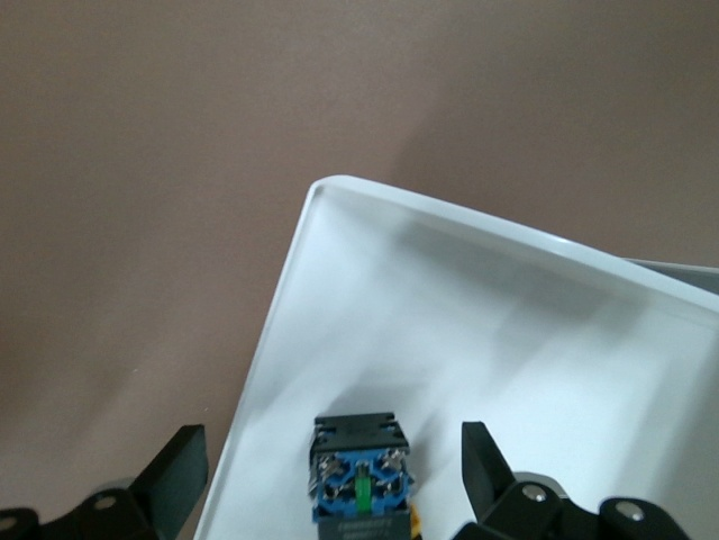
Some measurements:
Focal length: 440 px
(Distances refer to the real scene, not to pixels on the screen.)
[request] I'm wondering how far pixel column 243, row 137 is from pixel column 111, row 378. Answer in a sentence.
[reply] Measured in 3D, the distance from pixel column 111, row 378 to pixel column 243, row 137 is 19.5 centimeters.
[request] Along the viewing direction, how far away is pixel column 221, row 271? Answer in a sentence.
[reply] The z-distance from the camera to pixel column 221, row 271 is 30.7 centimeters.
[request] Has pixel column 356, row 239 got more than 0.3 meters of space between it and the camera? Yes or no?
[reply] No.
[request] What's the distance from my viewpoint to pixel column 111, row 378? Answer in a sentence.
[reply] Looking through the camera, pixel column 111, row 378 is about 30.9 centimeters away.
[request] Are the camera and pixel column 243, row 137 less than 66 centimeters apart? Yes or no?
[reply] Yes.
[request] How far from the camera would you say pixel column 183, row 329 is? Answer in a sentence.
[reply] The z-distance from the camera to pixel column 183, row 329 is 30.9 centimeters.
